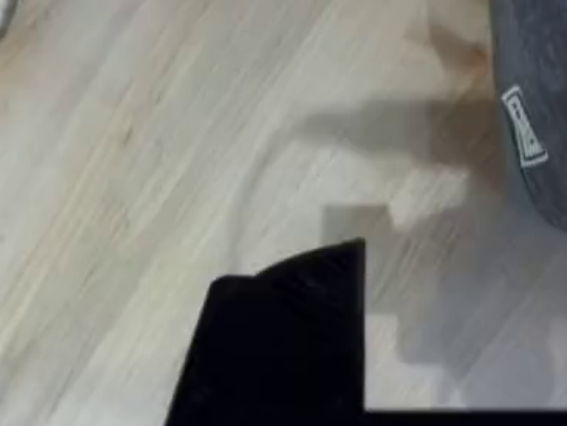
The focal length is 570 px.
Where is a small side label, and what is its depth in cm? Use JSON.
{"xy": [524, 128], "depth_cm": 27.1}
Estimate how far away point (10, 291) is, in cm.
34.5
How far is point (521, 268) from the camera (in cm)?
31.0
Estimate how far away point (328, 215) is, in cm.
32.1
